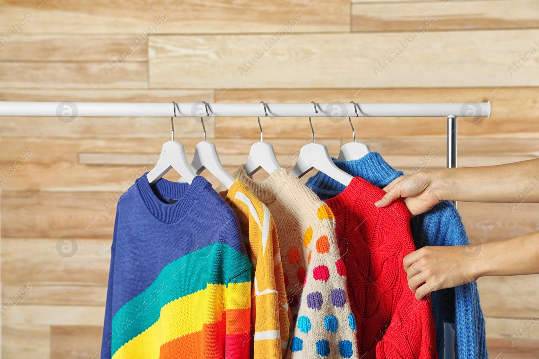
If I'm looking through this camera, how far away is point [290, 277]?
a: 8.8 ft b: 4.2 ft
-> b: 4.2 ft
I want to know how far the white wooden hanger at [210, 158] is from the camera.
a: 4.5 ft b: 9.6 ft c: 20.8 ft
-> a: 4.5 ft
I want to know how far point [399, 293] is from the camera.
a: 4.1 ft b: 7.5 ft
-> a: 4.1 ft
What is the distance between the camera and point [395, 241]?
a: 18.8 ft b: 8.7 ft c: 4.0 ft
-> c: 4.0 ft
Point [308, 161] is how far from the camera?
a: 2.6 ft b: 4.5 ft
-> b: 4.5 ft
